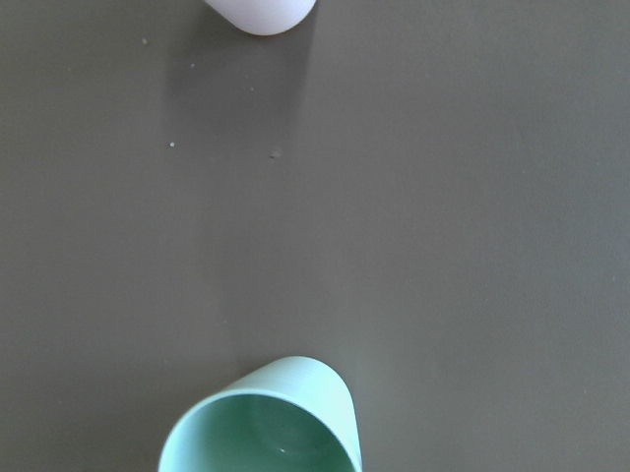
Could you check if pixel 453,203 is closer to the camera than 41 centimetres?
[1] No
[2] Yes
[2]
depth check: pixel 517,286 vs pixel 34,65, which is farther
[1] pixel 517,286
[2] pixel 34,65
[2]
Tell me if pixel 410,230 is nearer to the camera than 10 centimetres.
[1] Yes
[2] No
[2]
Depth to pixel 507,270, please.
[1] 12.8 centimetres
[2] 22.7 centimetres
[2]
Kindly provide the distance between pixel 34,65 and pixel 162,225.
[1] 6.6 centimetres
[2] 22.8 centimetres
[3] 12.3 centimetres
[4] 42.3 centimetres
[3]
